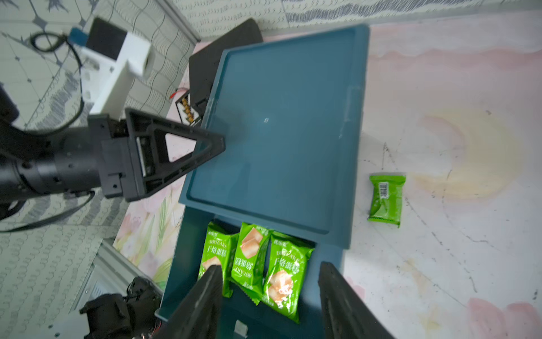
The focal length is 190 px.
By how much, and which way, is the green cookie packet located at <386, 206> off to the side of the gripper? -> 0.195m to the right.
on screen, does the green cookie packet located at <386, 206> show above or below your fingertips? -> Above.
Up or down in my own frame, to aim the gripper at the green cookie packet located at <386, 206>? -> Down.
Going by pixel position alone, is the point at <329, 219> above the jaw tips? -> Yes.
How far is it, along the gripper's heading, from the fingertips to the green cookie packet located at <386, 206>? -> 0.193m.
